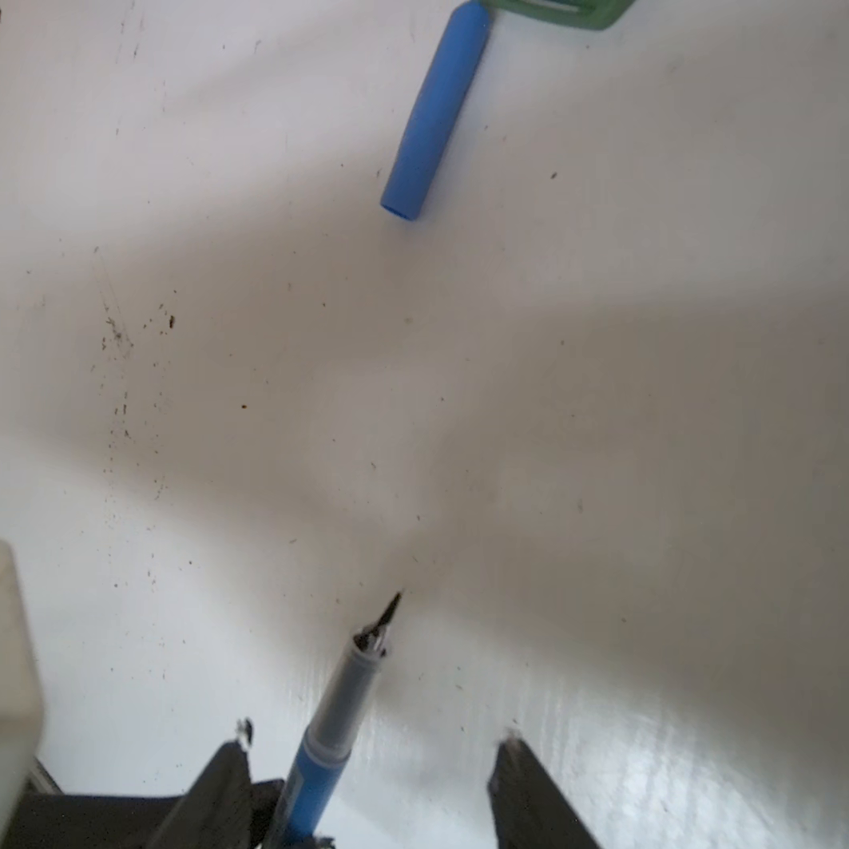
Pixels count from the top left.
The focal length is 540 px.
The displacement from the fingertips to the blue cap at column 438, row 117 in the end-effector frame is 23 millimetres to the right, 103 millimetres up and 134 millimetres forward.
